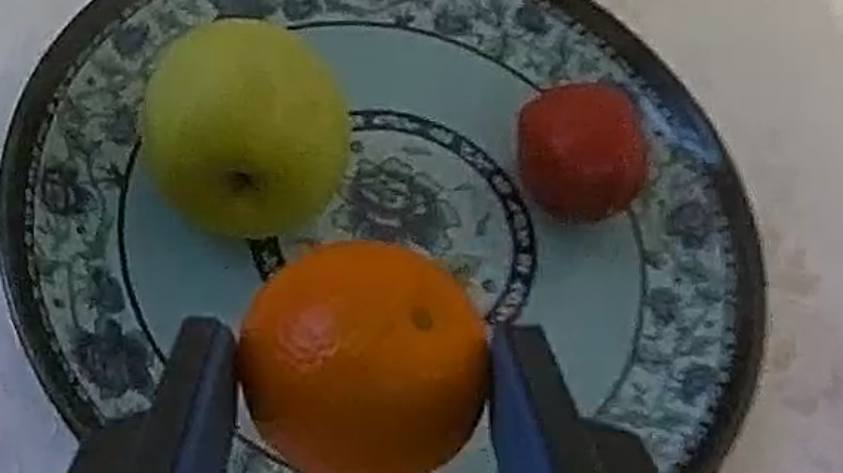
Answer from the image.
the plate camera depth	244mm
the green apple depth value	172mm
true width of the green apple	41mm
